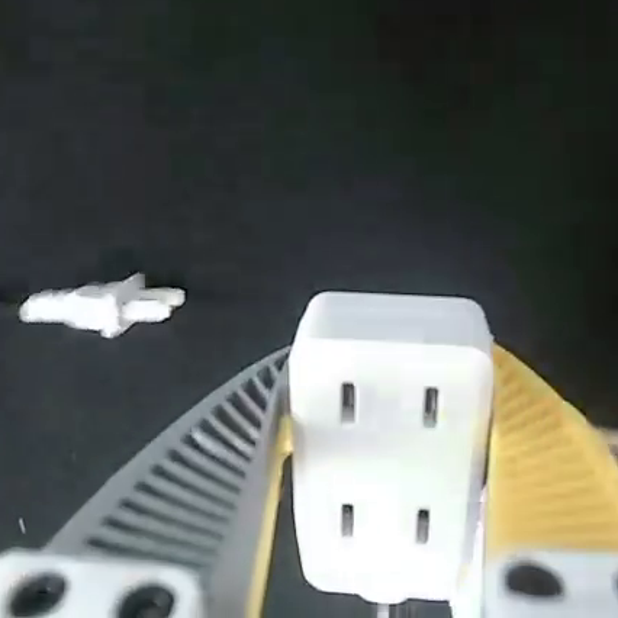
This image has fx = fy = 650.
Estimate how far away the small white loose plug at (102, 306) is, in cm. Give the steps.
Physical span ≈ 2.0 cm
Endpoints: (98, 283), (108, 337)
Span in pixels = √((108 - 98)² + (337 - 283)²) = 55 px
Depth = focal length × physical span / span in pixels = 650 × 2.0 / 55 = 23.6 cm
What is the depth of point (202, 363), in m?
0.256
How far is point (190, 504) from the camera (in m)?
0.090
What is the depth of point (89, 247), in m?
0.246
